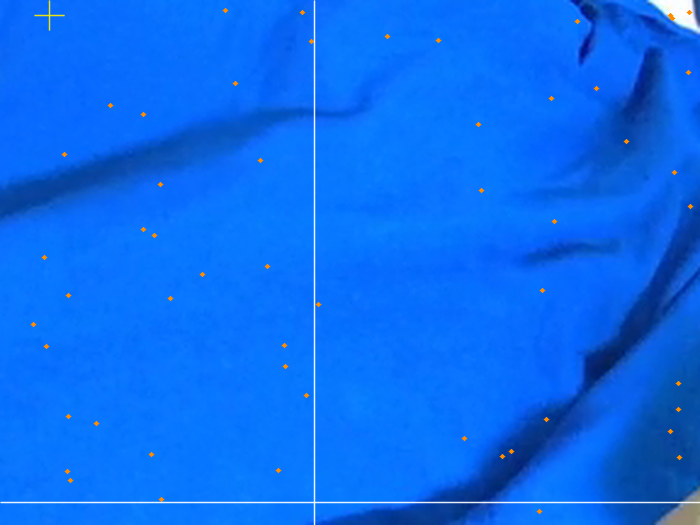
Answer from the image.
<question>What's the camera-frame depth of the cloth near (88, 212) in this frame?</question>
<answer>around 305 millimetres</answer>
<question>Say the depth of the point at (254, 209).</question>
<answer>around 342 millimetres</answer>
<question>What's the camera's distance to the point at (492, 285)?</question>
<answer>around 393 millimetres</answer>
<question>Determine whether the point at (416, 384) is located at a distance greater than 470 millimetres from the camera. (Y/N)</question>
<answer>N</answer>
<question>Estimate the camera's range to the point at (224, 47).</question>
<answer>around 350 millimetres</answer>
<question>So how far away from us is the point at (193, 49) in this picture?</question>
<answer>around 342 millimetres</answer>
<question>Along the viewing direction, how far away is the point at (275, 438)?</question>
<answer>around 325 millimetres</answer>
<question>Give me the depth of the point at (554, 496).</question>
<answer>around 383 millimetres</answer>
